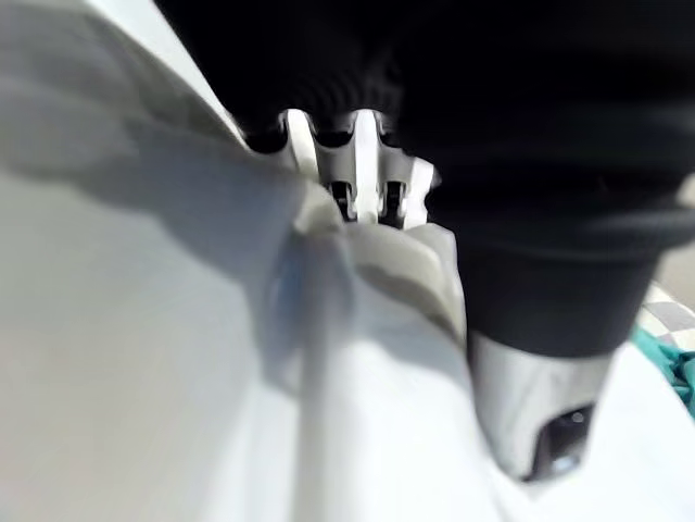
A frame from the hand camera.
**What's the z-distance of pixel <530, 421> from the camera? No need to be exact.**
The depth of pixel <530, 421> is 8cm.

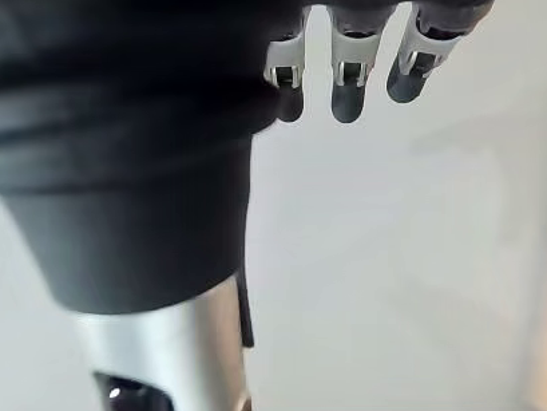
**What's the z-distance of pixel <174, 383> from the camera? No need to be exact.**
The depth of pixel <174, 383> is 7cm.

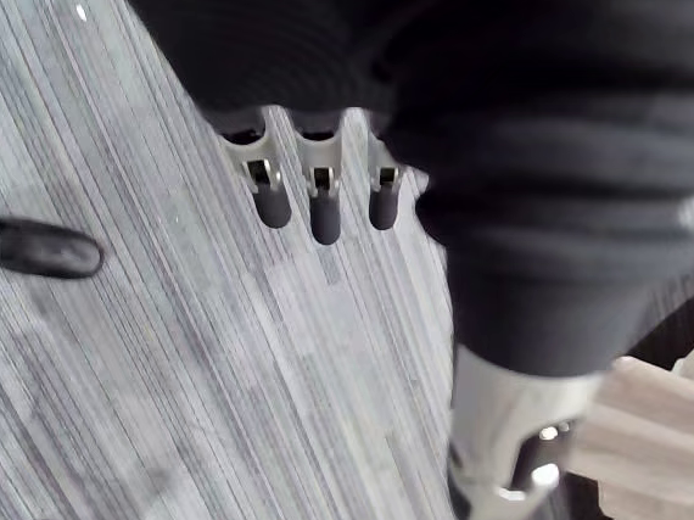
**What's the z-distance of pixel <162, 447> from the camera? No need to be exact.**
The depth of pixel <162, 447> is 52cm.

